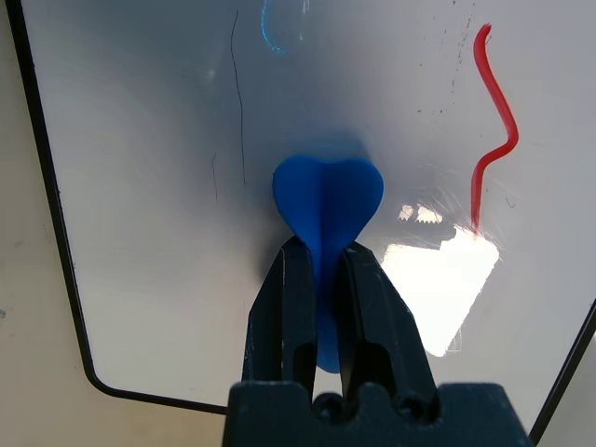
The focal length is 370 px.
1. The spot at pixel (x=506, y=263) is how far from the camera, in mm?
136
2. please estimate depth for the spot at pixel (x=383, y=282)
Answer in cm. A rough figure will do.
10
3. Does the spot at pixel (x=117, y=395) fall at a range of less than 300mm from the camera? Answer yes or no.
Yes
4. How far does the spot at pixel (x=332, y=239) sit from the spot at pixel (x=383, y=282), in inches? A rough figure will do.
1
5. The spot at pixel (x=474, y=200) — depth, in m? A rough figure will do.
0.13
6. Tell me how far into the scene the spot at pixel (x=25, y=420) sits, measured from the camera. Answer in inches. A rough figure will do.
7
